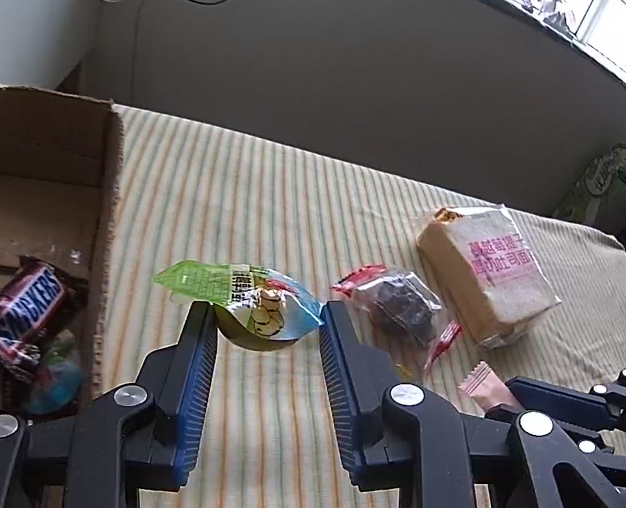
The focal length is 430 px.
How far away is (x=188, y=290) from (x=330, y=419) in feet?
0.446

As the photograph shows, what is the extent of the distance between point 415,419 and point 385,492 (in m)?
0.149

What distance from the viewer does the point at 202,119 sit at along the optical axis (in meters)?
0.721

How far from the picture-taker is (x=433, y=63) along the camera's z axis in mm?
685

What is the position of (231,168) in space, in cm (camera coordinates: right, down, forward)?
(-6.1, -6.4, 31.7)

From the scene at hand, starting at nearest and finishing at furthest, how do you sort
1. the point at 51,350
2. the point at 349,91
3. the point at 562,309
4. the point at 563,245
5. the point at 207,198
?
the point at 51,350
the point at 207,198
the point at 562,309
the point at 563,245
the point at 349,91

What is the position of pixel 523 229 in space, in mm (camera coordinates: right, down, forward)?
(229, -21, 430)

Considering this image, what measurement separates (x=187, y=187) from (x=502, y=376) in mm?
260

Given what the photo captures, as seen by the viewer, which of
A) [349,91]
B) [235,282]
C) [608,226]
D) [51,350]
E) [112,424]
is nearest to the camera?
[112,424]

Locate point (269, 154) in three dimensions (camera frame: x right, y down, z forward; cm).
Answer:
(-3.5, -8.1, 34.8)

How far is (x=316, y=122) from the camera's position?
2.459ft

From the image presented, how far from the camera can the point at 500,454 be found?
0.231 feet

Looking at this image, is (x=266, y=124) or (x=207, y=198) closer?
(x=207, y=198)

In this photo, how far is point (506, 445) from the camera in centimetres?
7.3

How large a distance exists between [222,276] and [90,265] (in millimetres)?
135

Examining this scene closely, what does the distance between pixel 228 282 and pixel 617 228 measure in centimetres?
115.3

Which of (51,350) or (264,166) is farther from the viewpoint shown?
(264,166)

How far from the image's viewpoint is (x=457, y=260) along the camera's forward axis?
0.306m

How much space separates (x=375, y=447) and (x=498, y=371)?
0.802ft

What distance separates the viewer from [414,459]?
69mm

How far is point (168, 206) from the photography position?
0.271m

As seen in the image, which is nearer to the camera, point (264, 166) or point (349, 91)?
point (264, 166)

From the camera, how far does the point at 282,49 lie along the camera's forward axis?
646mm
